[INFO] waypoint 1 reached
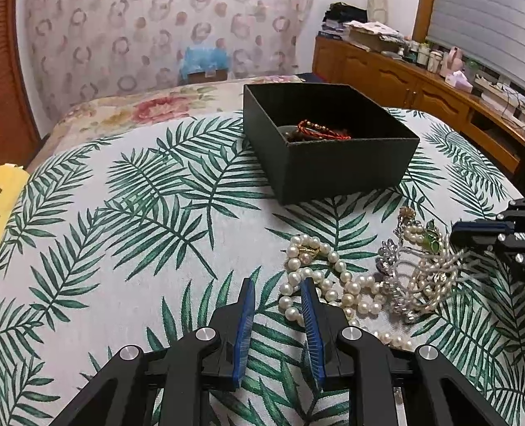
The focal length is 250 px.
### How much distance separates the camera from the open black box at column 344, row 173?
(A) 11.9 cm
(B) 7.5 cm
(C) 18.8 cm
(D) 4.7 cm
(C) 18.8 cm

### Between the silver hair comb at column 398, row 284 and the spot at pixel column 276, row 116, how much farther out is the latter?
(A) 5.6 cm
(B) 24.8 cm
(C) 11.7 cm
(C) 11.7 cm

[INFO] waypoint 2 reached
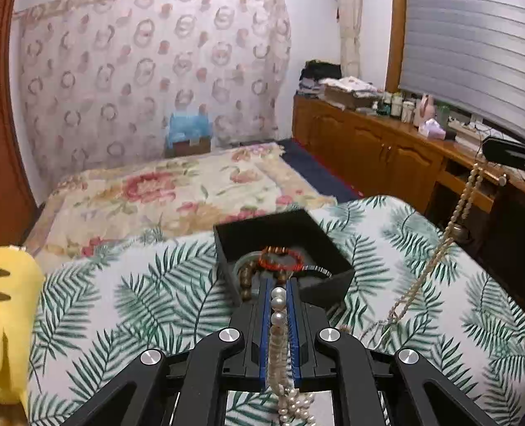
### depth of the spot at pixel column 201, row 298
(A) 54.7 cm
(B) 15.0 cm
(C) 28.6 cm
(C) 28.6 cm

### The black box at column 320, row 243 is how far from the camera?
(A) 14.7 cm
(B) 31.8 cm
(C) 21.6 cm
(B) 31.8 cm

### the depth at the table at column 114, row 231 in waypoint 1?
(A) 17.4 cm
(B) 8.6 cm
(A) 17.4 cm

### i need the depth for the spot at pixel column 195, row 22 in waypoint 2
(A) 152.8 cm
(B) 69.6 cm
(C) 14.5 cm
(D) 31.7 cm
(A) 152.8 cm

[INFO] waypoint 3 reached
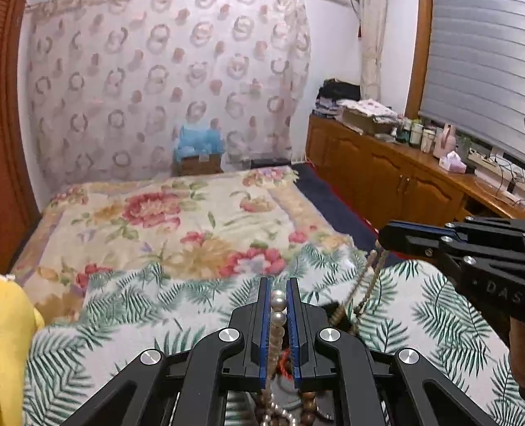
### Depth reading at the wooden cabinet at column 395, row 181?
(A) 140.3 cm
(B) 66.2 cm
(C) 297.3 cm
(A) 140.3 cm

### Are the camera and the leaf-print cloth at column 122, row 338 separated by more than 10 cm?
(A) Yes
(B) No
(A) Yes

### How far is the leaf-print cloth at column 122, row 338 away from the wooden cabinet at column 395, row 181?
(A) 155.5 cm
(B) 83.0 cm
(A) 155.5 cm

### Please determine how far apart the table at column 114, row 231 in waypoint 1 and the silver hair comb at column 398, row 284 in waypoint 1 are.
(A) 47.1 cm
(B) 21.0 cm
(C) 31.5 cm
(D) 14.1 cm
(B) 21.0 cm

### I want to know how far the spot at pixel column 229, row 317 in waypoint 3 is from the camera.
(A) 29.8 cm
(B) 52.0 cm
(A) 29.8 cm

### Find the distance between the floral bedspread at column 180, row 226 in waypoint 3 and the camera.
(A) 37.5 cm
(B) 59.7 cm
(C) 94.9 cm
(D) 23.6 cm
(C) 94.9 cm

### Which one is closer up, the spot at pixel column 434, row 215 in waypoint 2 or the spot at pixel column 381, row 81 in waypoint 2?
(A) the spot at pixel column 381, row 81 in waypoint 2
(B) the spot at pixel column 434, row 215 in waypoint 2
(B) the spot at pixel column 434, row 215 in waypoint 2

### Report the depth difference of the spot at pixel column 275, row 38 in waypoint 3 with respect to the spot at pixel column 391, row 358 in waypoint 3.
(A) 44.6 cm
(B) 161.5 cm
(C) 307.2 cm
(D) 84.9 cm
(B) 161.5 cm

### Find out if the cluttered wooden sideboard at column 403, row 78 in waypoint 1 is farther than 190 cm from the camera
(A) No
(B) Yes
(A) No

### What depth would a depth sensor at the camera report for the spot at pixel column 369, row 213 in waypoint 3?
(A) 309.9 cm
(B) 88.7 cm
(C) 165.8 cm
(C) 165.8 cm

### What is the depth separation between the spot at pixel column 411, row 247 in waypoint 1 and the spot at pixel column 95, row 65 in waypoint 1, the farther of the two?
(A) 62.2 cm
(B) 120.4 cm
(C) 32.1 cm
(B) 120.4 cm

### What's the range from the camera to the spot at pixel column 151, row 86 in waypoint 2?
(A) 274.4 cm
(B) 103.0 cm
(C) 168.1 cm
(C) 168.1 cm

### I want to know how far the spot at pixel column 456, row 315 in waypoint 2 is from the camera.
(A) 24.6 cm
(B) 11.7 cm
(A) 24.6 cm

